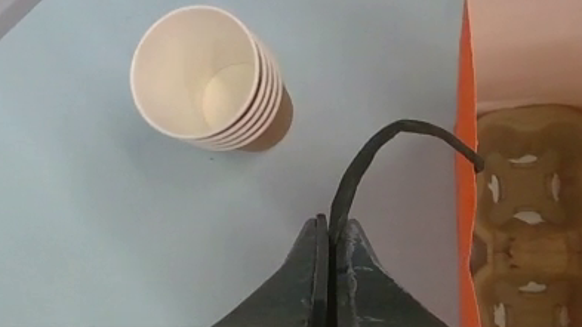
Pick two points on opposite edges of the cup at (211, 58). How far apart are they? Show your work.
True span ≈ 9.3 cm
Endpoints: (211, 6), (211, 148)
Apparent span = 148 − 6 = 142 px
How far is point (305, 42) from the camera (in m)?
0.508
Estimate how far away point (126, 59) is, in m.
0.535
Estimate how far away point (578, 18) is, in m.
0.270
